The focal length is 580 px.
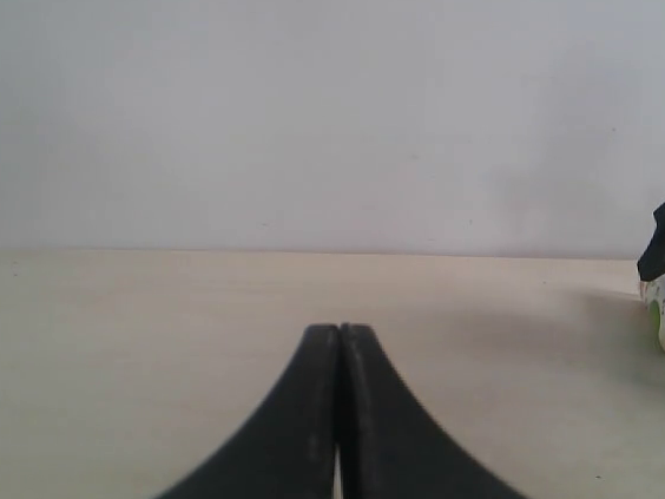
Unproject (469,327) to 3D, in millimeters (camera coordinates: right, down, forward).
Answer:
(130, 73, 556)

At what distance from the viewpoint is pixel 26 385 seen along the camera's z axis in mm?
475

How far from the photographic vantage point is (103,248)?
716 mm

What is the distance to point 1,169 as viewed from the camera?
0.673m

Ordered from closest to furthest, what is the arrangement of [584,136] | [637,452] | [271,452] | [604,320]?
[271,452] → [637,452] → [604,320] → [584,136]

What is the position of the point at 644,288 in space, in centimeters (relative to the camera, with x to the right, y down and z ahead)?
(30.1, 3.7, 56.5)

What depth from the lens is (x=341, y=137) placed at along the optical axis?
2.138ft

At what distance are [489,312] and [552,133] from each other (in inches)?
8.69

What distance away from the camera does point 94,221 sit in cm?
70.1

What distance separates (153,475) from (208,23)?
0.434 meters

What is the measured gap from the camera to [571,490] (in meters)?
0.375

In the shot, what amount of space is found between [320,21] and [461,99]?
0.175 m

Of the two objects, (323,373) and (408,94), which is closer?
(323,373)

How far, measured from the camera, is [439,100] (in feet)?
2.068

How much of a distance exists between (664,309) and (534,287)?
14.9 cm

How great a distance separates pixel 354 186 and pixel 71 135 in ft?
1.068

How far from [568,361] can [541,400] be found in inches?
2.58

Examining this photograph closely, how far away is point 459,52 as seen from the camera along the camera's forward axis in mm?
607

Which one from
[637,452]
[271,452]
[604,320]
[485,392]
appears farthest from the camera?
[604,320]

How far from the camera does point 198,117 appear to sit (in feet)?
2.109

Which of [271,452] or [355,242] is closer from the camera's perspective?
[271,452]

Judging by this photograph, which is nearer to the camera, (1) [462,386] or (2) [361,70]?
(1) [462,386]

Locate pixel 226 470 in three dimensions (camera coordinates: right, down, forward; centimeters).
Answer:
(-1.2, 2.5, 6.9)
